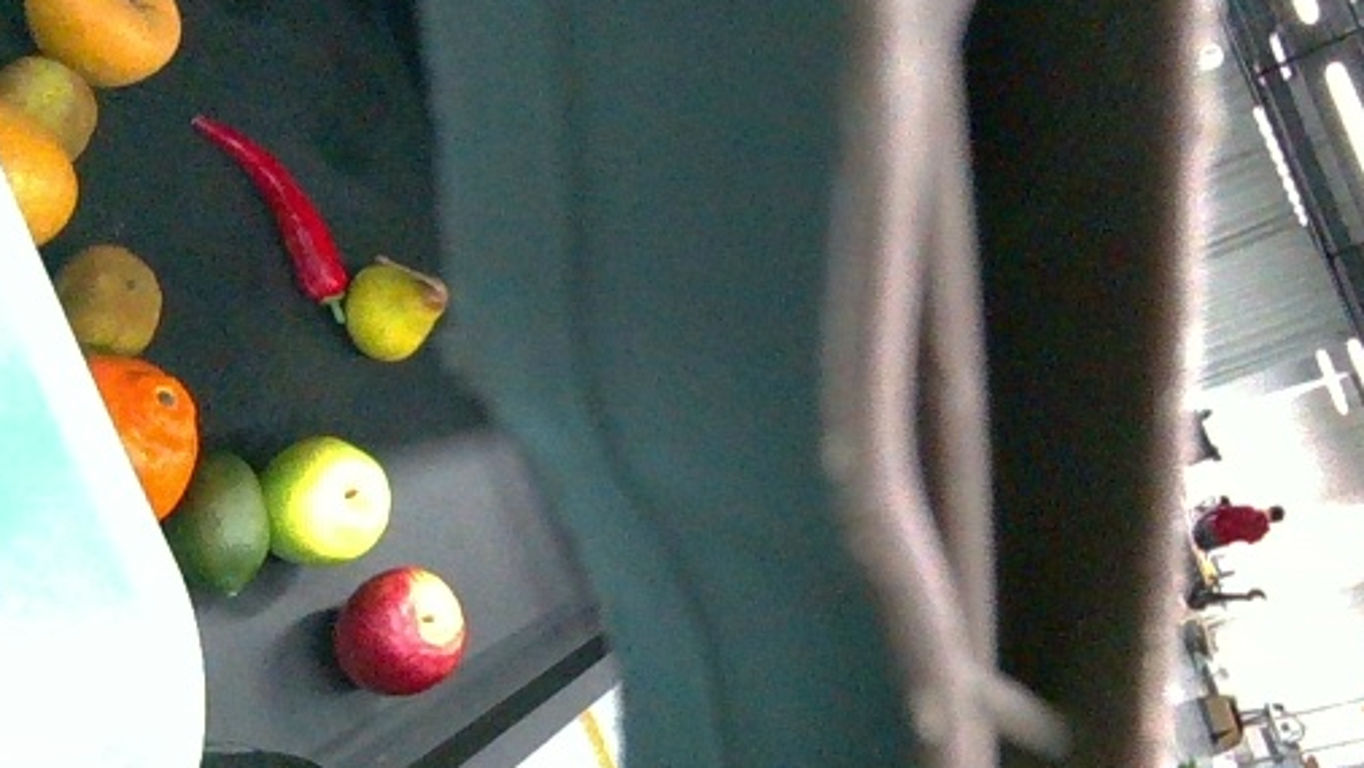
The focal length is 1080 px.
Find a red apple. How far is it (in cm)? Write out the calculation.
Position in the image: (397, 631)
Opposite edges: (355, 681), (448, 587)
Apparent span = sqrt((448 - 355)**2 + (681 - 587)**2) = 132 px
Physical span ~ 8.0 cm
Distance = focal length * physical span / apparent span = 1080 * 8.0 / 132 = 65.5 cm
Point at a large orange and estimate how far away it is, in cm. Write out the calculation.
Position in the image: (152, 410)
Opposite edges: (129, 358), (187, 486)
Apparent span = sqrt((187 - 129)**2 + (486 - 358)**2) = 141 px
Physical span ~ 6.9 cm
Distance = focal length * physical span / apparent span = 1080 * 6.9 / 141 = 52.9 cm
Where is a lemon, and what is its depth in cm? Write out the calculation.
Position in the image: (392, 303)
Opposite edges: (369, 353), (410, 271)
Apparent span = sqrt((410 - 369)**2 + (353 - 271)**2) = 92 px
Physical span ~ 6.7 cm
Distance = focal length * physical span / apparent span = 1080 * 6.7 / 92 = 78.7 cm
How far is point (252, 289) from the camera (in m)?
0.72
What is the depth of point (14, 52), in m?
0.62
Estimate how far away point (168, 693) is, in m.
0.22
